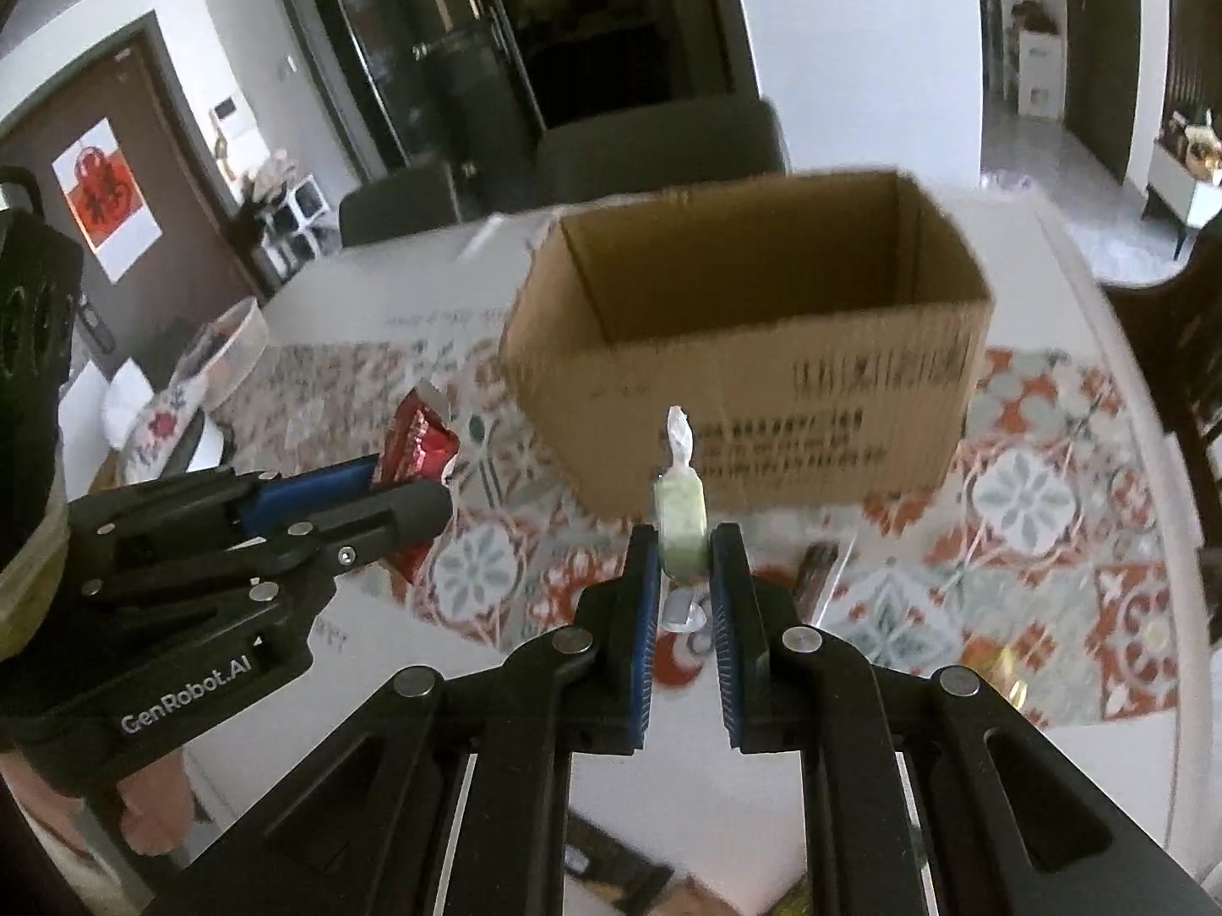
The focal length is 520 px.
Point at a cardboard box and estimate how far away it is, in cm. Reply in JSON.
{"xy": [833, 284], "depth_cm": 35.1}
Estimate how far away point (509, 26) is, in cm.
121.7
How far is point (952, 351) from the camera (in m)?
0.21
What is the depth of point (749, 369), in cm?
22.1
